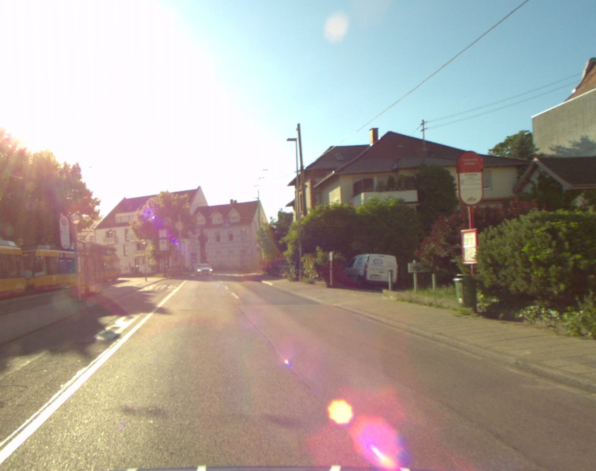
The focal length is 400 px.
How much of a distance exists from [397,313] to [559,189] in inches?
910

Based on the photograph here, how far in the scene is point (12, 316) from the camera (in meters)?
11.3

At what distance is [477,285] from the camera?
9548mm

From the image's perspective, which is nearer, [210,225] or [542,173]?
[542,173]

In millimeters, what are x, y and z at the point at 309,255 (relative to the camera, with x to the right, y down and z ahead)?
(412, 1190, 23177)

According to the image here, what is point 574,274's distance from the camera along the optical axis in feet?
24.7

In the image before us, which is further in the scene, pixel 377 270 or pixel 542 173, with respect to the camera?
pixel 542 173

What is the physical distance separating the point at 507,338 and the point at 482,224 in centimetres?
504

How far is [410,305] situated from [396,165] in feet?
65.5

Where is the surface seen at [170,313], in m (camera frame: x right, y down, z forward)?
(-4.10, 2.51, 12.02)

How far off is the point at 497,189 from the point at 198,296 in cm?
2408

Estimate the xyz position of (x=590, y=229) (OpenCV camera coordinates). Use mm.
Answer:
(4816, -36, 8259)

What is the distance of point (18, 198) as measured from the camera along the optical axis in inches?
980

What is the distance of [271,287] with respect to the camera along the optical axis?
23659 millimetres

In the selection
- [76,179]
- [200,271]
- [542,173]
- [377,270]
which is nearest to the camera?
[377,270]

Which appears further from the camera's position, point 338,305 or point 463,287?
point 338,305

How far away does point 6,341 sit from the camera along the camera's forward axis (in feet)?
24.4

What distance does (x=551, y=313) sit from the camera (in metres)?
8.09

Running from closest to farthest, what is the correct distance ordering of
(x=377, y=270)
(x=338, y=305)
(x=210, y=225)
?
(x=338, y=305), (x=377, y=270), (x=210, y=225)

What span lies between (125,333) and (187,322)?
1.95 m

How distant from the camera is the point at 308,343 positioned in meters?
7.91

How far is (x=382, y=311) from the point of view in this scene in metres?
11.9

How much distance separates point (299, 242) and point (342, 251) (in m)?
2.69
